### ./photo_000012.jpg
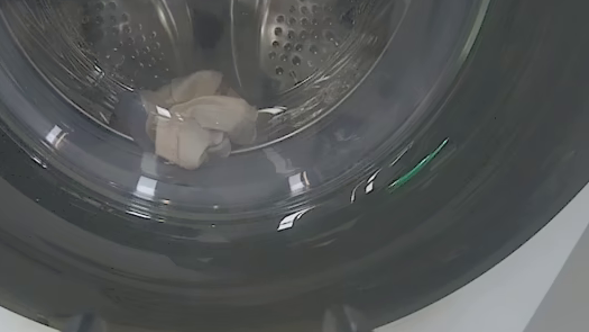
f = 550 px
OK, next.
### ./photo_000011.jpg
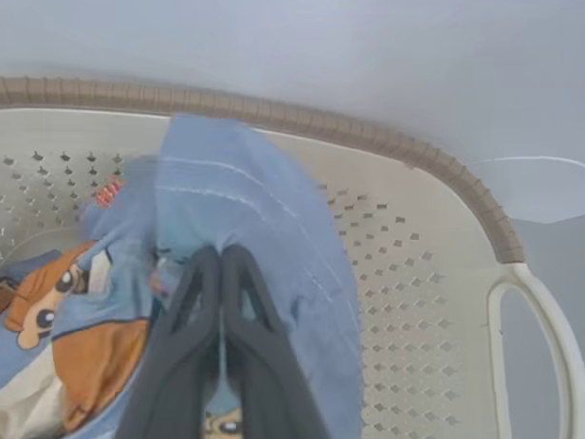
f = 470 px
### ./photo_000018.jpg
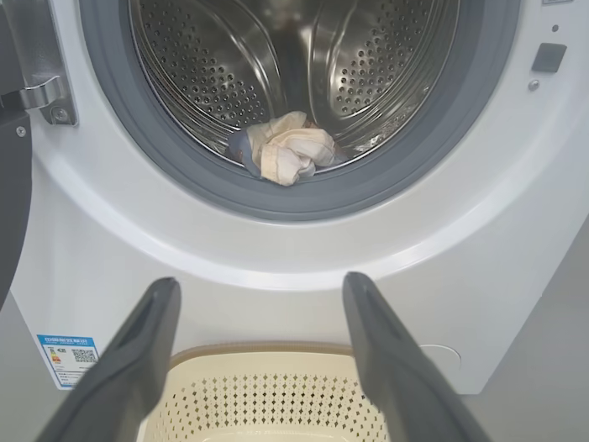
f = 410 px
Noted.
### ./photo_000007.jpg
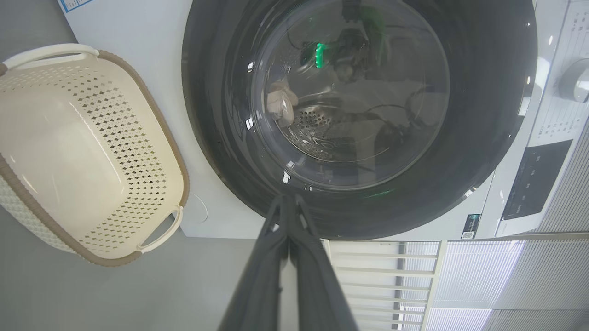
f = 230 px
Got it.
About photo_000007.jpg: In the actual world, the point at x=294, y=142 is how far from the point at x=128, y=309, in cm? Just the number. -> 46.5
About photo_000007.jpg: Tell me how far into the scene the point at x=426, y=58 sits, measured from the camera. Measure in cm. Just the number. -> 29.4
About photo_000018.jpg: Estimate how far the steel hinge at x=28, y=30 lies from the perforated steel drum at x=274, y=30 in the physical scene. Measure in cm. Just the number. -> 36.6
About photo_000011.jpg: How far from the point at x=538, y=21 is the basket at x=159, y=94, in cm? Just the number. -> 14.1
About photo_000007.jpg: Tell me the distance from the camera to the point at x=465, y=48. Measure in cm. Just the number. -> 26.4
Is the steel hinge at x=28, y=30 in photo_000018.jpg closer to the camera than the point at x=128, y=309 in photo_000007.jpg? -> Yes
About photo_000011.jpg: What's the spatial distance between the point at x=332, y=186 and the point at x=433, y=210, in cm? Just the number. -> 5.4
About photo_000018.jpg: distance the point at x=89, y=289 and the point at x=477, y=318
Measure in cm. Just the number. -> 42.4
